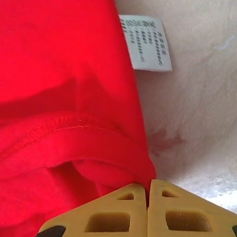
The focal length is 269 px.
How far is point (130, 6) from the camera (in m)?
0.151
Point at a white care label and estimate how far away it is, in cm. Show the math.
Position in the image: (146, 42)
Endpoints: (139, 16), (154, 70)
Apparent size = √((154 − 139)² + (70 − 16)²) = 56 px
Real size ≈ 3.1 cm
Depth = focal length × real size ÷ apparent size = 269 × 3.1 ÷ 56 = 14.9 cm
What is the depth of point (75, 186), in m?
0.152
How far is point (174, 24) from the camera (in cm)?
14.4
